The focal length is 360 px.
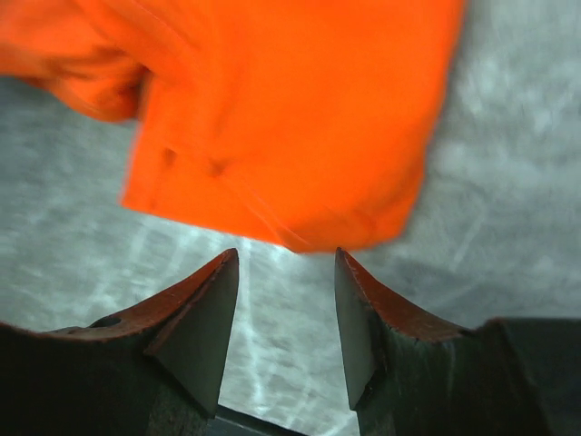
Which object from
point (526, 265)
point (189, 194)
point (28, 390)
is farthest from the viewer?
point (189, 194)

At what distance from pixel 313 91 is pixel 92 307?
21.1 centimetres

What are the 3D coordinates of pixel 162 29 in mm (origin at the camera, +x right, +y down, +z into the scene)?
(-64, -87, 165)

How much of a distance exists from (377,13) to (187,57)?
0.091 m

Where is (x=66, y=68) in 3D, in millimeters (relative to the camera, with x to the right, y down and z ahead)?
(-120, -77, 183)

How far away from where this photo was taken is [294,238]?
0.172m

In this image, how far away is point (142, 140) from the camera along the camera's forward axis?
205 millimetres

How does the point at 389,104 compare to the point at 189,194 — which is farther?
the point at 189,194

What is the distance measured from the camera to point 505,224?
16.6cm

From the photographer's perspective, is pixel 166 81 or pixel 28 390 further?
pixel 166 81

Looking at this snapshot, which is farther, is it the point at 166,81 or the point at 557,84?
the point at 166,81

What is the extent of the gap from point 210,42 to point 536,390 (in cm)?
17.4

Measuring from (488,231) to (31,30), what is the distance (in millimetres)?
244

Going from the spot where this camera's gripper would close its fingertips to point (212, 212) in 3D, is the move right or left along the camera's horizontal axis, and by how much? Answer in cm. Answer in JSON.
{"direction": "left", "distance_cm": 4.3}

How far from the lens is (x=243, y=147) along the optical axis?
177mm

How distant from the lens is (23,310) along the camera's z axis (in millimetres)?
266

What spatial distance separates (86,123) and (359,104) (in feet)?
0.578

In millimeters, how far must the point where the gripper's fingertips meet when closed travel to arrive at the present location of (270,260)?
55

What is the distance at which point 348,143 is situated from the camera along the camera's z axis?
157 mm

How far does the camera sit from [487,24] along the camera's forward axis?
0.156m

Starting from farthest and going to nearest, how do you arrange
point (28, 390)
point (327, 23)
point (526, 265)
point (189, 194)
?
point (189, 194) → point (526, 265) → point (327, 23) → point (28, 390)

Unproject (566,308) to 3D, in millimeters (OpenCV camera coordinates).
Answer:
(125, 43, 164)

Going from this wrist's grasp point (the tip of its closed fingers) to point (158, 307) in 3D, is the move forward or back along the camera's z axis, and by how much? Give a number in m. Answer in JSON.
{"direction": "back", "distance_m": 0.062}

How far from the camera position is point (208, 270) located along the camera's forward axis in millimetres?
118

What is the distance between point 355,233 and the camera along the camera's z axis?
165 millimetres

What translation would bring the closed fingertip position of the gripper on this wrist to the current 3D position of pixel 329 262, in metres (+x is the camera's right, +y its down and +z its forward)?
(0.022, 0.006, 0.044)
